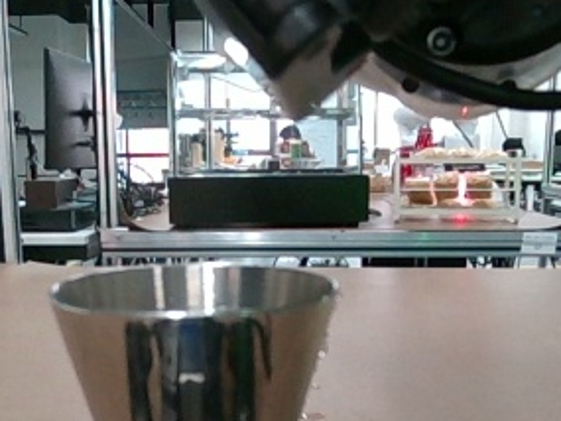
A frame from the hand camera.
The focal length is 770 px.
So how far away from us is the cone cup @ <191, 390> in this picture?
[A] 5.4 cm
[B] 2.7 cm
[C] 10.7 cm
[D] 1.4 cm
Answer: [C]
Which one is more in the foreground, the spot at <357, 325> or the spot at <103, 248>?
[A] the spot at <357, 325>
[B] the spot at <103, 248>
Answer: [A]
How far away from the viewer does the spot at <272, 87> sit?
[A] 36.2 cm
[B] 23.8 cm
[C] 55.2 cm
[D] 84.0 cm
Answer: [B]
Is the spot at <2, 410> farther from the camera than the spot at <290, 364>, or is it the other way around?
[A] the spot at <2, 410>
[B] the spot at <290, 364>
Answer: [A]
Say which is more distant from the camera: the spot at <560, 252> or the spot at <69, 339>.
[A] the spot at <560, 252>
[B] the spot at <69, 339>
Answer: [A]
